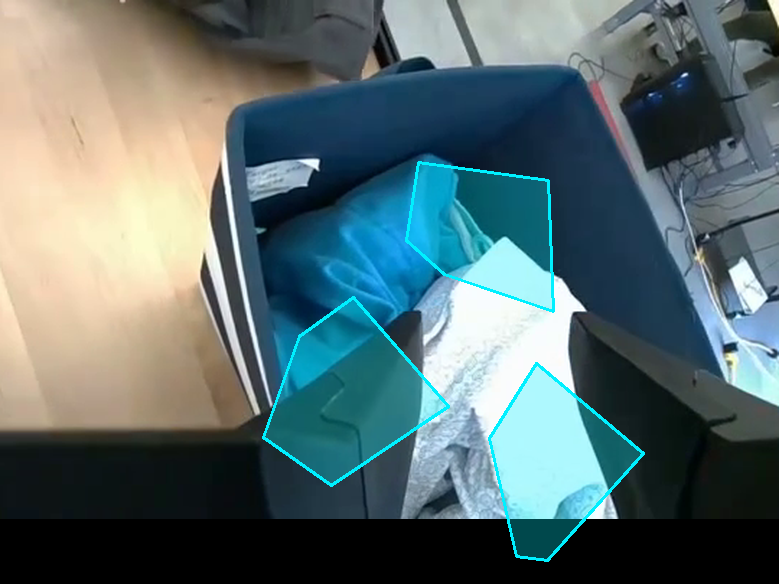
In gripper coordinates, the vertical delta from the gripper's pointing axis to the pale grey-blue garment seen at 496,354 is 69 millimetres down.
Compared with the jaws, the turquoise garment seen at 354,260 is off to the left.
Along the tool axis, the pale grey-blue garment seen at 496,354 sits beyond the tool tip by 106 millimetres.
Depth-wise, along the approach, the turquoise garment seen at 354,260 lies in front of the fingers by 156 millimetres.
